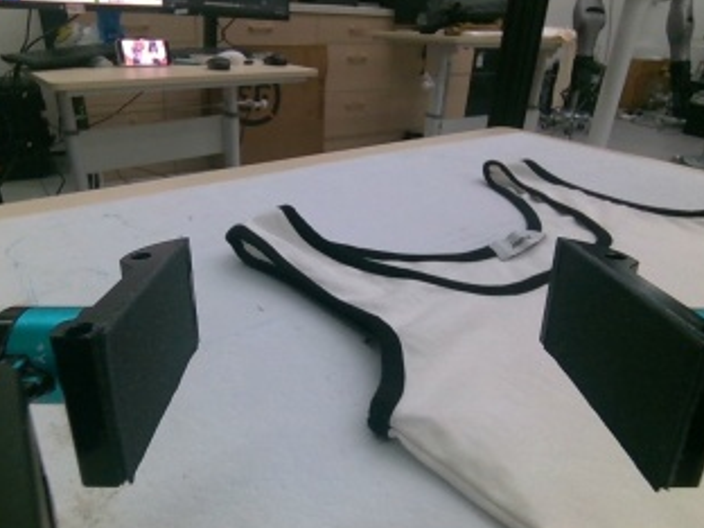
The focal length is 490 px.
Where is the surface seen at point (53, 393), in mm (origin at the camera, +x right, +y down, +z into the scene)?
(-45, 20, 72)

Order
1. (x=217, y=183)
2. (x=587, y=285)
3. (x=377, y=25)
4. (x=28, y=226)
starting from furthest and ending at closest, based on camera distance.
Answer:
(x=377, y=25) > (x=217, y=183) > (x=28, y=226) > (x=587, y=285)

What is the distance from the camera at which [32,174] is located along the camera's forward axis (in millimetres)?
2038

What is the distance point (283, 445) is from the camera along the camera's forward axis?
16.9 centimetres

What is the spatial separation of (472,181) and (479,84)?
2.694 metres

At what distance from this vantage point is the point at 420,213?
0.376 metres

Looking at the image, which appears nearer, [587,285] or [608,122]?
[587,285]

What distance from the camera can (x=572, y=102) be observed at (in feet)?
8.385

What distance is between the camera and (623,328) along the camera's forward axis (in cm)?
8.4

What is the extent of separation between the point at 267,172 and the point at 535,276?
260mm

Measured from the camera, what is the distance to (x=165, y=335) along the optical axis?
0.282 ft

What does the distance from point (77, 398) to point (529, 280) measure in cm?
26.1

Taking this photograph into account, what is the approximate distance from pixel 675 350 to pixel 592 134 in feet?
7.624

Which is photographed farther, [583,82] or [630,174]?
[583,82]

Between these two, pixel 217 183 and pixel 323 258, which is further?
pixel 217 183

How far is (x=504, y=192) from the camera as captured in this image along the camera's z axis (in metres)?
0.425

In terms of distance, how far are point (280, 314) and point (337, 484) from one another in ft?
0.329

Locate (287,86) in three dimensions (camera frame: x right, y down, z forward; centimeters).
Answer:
(-30.9, -84.5, 232.2)

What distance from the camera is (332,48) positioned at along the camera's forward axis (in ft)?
8.147

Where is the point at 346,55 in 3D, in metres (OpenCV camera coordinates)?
(-0.032, -1.084, 2.540)

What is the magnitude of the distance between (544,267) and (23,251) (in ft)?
1.037

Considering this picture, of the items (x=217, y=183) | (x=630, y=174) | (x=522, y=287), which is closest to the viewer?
(x=522, y=287)

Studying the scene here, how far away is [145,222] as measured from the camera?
0.332 m
